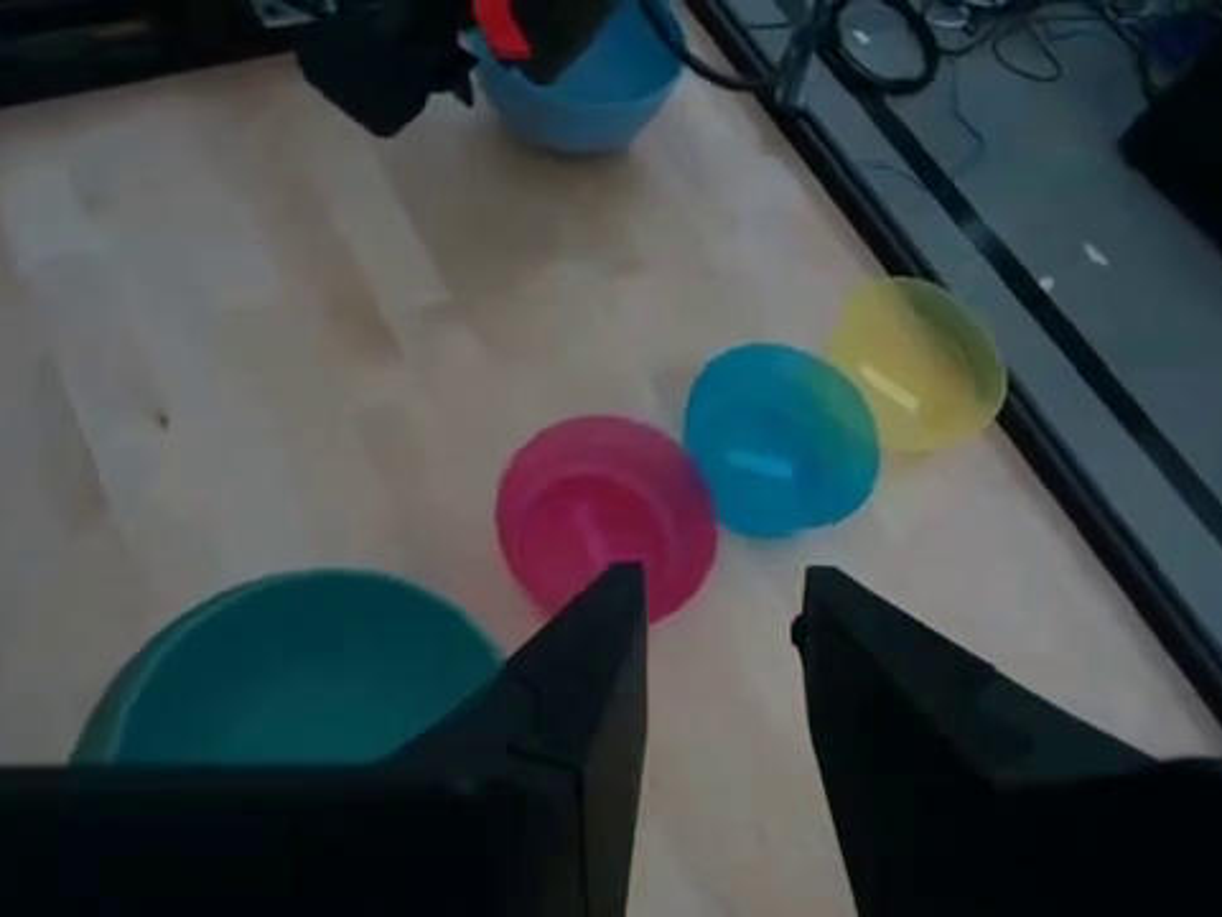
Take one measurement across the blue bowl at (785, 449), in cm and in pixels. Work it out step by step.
Physical span ≈ 11.4 cm
Edges: (740, 347), (821, 523)
Apparent span = sqrt((821 - 740)^2 + (523 - 347)^2) = 194 px
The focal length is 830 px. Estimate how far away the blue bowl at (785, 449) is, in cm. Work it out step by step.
Distance from the camera = focal length * physical span / apparent span = 830 * 11.4 / 194 = 48.8 cm
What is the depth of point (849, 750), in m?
0.084
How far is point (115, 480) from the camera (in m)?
0.428
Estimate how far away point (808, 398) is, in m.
0.508
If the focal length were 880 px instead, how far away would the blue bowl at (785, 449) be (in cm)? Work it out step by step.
Distance from the camera = focal length * physical span / apparent span = 880 * 11.4 / 194 = 51.7 cm
